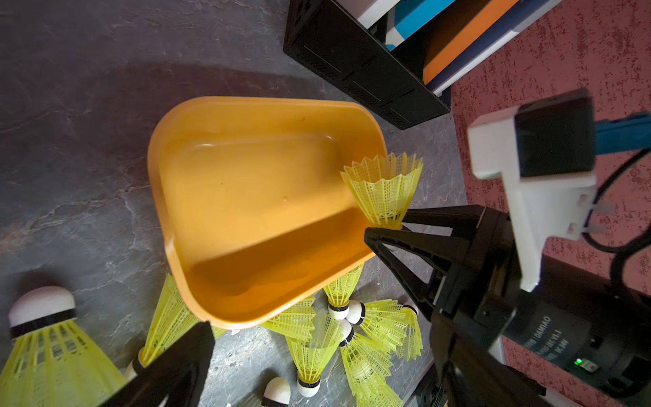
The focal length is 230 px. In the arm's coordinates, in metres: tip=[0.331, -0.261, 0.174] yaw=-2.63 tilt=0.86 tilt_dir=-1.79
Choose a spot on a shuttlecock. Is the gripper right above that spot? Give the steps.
Shuttlecock: at (57, 370)
Going straight down, the gripper lands at: (222, 277)
Gap right in the image ≈ -0.097 m
Gap up in the image ≈ -0.035 m
Image right, in the arm's axes = (cos(yaw), sin(yaw)) = (cos(-2.63), sin(-2.63)) = (-0.872, -0.490)
Image up, in the arm's axes = (-sin(yaw), cos(yaw)) = (0.490, -0.872)
Move = gap right · image right + gap up · image up = -0.097 · (-0.872, -0.490) + (-0.035) · (0.490, -0.872) = (0.067, 0.078) m
New position = tip + move = (0.331, -0.261) + (0.067, 0.078) = (0.398, -0.183) m
Distance to move = √(0.067² + 0.078²) = 0.103 m
Lined up (within 0.02 m)? 0.103 ≥ 0.02, so no
